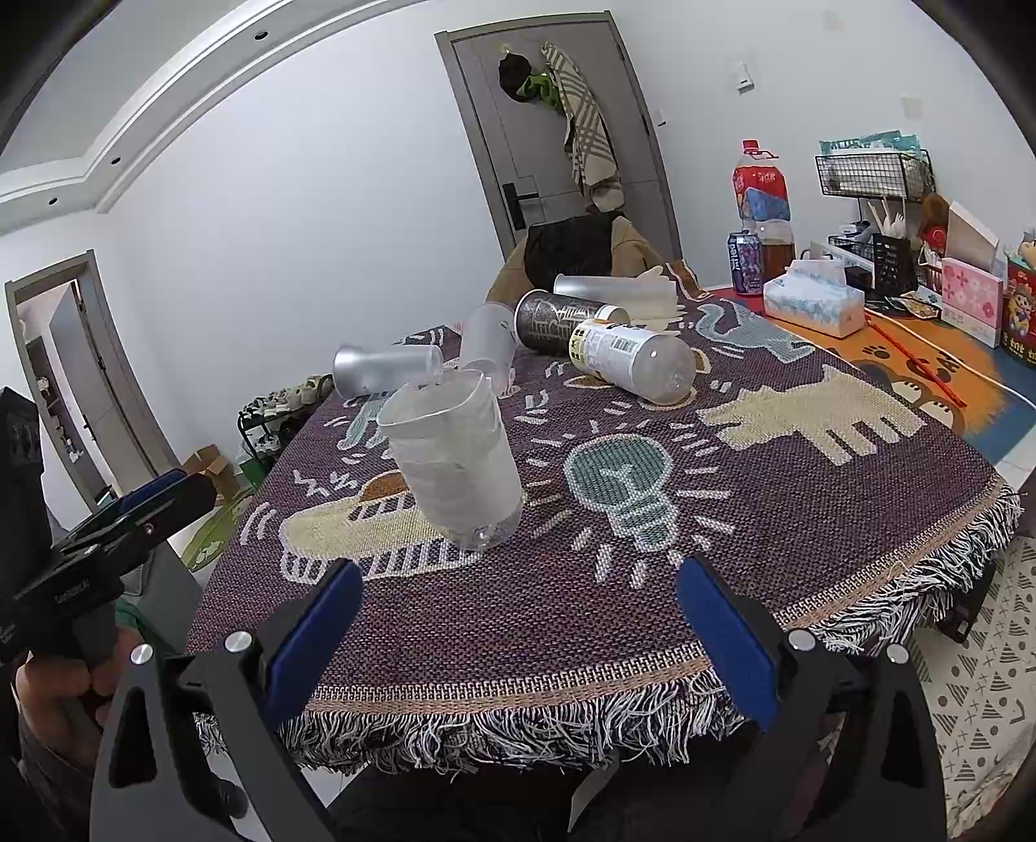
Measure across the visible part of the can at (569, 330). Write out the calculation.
Real size ≈ 7.7 cm
Edge pixels: (564, 356), (576, 297)
Size in the image = √((576 − 564)² + (356 − 297)²) = 60 px
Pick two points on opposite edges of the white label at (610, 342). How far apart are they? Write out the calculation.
Real size ≈ 5.6 cm
Edge pixels: (597, 376), (619, 324)
Size in the image = √((619 − 597)² + (376 − 324)²) = 56 px
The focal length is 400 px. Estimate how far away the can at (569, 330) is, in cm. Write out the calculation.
Depth = focal length × real size ÷ size in the image = 400 × 7.7 ÷ 60 = 51.3 cm
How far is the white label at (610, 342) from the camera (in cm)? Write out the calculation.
Depth = focal length × real size ÷ size in the image = 400 × 5.6 ÷ 56 = 40.0 cm
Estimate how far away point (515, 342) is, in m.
0.517
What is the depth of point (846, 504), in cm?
18.7
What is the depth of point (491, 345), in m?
0.459
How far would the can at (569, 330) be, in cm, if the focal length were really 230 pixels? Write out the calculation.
Depth = focal length × real size ÷ size in the image = 230 × 7.7 ÷ 60 = 29.5 cm
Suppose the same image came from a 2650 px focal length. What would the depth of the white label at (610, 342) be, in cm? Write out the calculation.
Depth = focal length × real size ÷ size in the image = 2650 × 5.6 ÷ 56 = 265.0 cm
